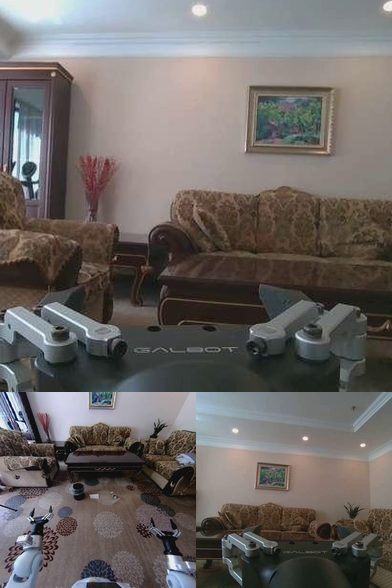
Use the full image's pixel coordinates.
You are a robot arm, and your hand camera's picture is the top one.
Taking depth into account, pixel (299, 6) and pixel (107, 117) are 2.0 meters apart.
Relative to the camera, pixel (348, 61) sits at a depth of 3.8 meters.
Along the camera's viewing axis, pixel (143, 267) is 2.9 meters out.
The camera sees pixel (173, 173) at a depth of 3.8 meters.
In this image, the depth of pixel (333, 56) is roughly 3.8 meters.
